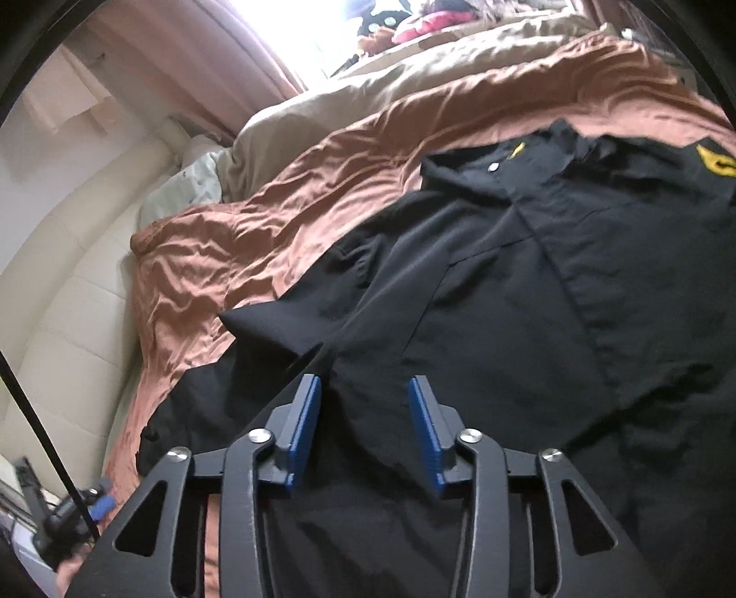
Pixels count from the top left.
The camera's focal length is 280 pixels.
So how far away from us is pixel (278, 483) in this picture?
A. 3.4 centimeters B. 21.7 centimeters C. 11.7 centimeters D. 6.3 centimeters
D
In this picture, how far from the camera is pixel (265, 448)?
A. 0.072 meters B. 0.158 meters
A
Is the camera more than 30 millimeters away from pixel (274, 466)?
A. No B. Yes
B
